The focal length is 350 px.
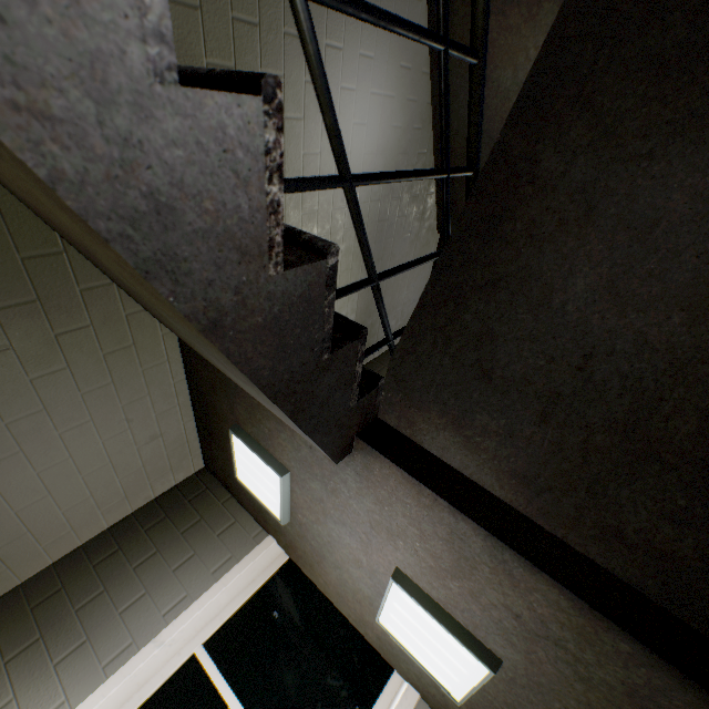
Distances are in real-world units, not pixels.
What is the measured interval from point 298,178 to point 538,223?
83cm

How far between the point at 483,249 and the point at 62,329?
2.04 m

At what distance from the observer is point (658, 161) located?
101cm

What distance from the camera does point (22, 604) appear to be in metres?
2.17

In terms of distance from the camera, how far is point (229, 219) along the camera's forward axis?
61 centimetres

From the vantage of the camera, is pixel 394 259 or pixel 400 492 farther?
pixel 394 259

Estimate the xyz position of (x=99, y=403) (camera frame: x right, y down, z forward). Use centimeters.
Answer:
(-153, 30, 213)

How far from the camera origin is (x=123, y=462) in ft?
8.02

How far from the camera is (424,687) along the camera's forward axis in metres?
1.94

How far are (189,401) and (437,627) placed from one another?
2.11 meters

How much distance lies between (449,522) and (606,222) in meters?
1.11

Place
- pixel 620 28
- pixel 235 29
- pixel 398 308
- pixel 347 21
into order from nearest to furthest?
pixel 620 28 < pixel 235 29 < pixel 347 21 < pixel 398 308

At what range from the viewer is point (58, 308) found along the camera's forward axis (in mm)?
1756

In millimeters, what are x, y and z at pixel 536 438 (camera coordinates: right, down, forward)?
(573, 263, 1114)

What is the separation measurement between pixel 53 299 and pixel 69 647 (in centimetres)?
198

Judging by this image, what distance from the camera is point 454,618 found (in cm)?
150

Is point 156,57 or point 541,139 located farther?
point 541,139

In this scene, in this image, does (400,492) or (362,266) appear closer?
(400,492)

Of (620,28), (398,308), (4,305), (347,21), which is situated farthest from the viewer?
(398,308)

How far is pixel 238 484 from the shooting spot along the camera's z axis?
2.69m

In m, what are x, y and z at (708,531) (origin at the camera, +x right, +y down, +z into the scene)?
(0.90, 0.45, 0.90)

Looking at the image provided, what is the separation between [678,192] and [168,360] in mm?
2589

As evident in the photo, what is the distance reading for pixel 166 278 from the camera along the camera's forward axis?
0.57m
